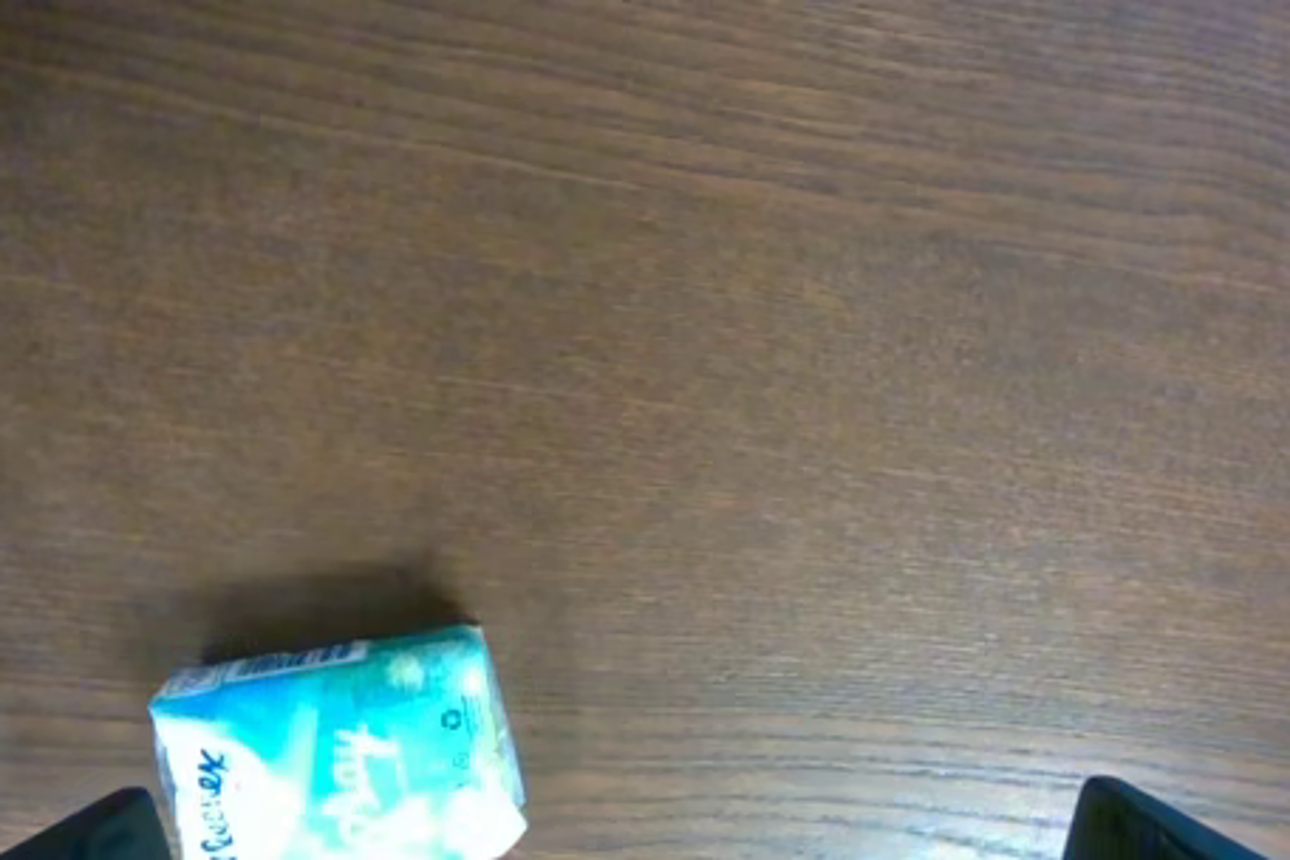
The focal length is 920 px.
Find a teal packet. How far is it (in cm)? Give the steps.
Position in the image: (335, 751)
Endpoints: (170, 795), (507, 736)
Size in the image = √((507 - 170)² + (795 - 736)²) = 342 px
Actual size ≈ 7.5 cm
Distance = focal length × actual size / size in the image = 920 × 7.5 / 342 = 20.2 cm
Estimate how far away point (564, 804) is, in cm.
23.6
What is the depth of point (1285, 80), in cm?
24.0
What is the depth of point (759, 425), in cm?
23.4
